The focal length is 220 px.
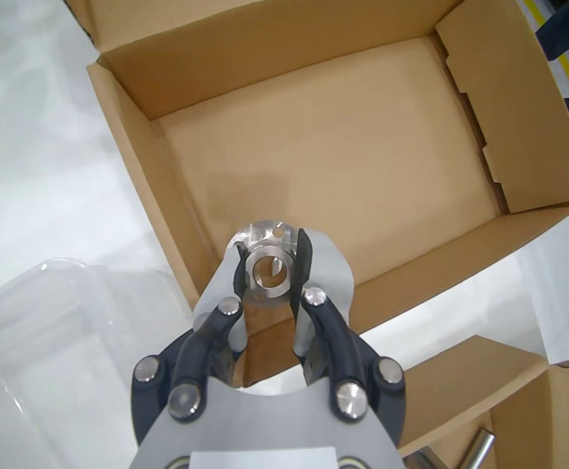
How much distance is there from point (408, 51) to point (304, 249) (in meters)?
0.264

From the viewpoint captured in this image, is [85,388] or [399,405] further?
[85,388]

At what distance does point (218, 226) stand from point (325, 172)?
4.29 inches

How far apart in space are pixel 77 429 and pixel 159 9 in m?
0.339

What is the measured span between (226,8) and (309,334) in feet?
0.616

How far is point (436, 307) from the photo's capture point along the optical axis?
218mm

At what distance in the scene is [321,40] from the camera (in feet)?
0.595

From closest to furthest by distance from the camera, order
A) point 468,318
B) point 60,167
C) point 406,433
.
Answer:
point 406,433
point 60,167
point 468,318

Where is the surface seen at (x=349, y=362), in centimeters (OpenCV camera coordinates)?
(1.8, 3.7, 6.2)

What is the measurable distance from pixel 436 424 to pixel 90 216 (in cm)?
31.3

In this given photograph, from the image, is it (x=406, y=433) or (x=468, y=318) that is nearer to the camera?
(x=406, y=433)

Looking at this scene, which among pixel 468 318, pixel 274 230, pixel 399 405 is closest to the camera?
pixel 399 405

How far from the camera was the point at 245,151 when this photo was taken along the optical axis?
0.197 meters

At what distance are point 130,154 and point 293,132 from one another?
0.138m

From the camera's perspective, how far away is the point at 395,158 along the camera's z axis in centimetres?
21.7

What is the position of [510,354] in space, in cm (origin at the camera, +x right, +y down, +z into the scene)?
(19.7, 10.5, 18.0)

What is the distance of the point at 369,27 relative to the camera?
7.38 inches

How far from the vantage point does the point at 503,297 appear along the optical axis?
0.230m

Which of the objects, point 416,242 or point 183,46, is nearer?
point 183,46

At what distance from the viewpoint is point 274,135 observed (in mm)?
201

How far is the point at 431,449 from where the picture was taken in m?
0.210

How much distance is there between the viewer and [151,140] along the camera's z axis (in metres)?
0.163

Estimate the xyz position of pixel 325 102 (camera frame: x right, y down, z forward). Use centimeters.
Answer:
(3.8, -12.4, 20.8)
